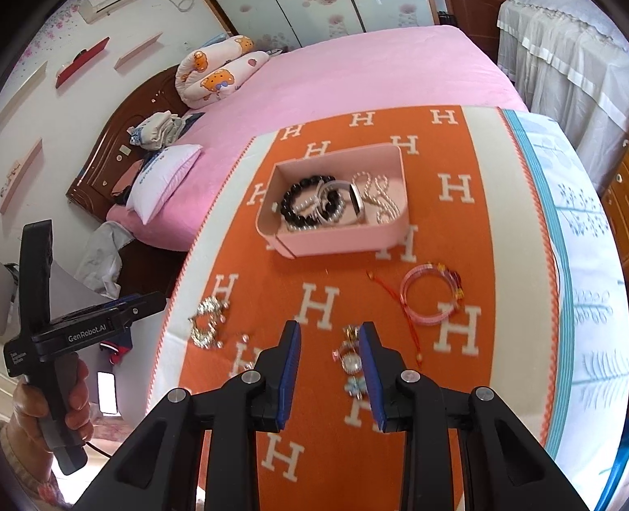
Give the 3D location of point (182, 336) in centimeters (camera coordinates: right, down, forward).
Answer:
(-20.3, 12.0, 33.0)

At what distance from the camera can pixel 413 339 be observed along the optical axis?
0.697 ft

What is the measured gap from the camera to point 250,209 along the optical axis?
400mm

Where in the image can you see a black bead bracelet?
(296,201)

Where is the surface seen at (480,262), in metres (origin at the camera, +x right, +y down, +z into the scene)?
(0.170, 0.005, 0.218)

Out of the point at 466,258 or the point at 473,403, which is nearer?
the point at 473,403

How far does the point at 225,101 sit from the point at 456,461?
72.92 inches

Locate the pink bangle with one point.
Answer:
[430, 294]

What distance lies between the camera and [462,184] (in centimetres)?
26.8

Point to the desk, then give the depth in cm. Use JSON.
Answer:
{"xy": [497, 217], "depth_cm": 22.9}

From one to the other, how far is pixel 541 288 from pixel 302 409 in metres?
0.277

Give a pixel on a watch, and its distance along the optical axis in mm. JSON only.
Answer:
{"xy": [357, 201], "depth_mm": 286}

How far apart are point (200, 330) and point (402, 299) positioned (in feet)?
0.895

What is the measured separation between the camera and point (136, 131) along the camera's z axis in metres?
1.238

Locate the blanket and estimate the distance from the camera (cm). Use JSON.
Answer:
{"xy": [473, 242], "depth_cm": 23.1}

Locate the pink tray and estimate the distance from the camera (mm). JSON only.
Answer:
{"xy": [342, 242], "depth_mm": 268}

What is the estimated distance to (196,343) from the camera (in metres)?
0.311

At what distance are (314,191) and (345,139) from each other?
0.127 m

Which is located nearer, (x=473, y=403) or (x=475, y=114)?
(x=473, y=403)

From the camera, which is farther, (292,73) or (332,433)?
(292,73)

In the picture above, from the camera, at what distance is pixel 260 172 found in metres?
0.446

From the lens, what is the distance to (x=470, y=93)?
1.744 ft

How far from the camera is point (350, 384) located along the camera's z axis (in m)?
0.212
